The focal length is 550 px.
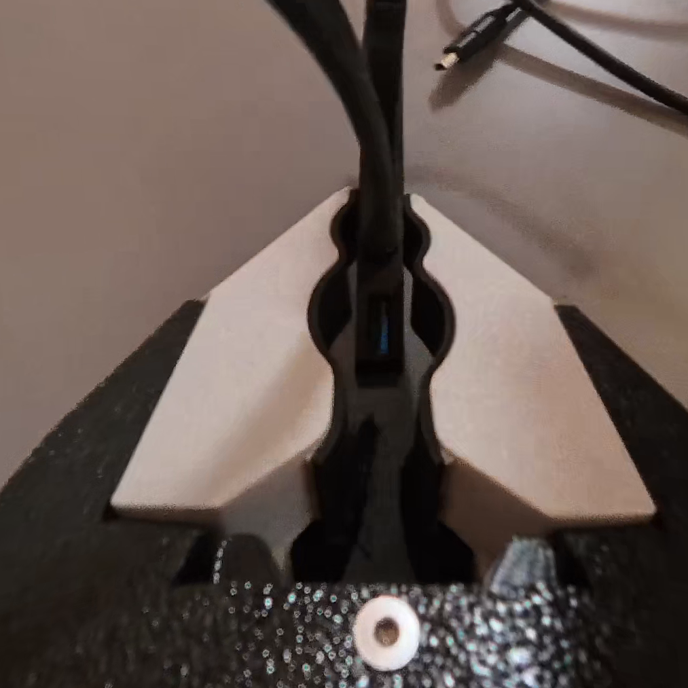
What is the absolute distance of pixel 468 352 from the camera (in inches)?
3.37

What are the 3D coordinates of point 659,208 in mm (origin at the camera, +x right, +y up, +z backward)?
(96, 41, -155)

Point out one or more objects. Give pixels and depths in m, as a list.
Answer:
- hub [379,335]: 0.113 m

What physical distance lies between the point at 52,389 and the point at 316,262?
113mm

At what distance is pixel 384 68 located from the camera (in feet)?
0.36

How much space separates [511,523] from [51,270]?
175mm

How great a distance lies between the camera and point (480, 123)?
0.572 feet

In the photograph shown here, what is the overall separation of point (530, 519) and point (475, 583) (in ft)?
0.27

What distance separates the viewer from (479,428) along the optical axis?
2.96 inches

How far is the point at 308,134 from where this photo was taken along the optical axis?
18.7cm

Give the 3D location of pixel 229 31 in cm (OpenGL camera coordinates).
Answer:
(-4.7, 12.8, -20.9)

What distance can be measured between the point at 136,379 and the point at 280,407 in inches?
0.88

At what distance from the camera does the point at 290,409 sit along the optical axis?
0.260 feet

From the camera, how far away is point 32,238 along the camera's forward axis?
7.70 inches

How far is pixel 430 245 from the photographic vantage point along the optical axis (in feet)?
0.35
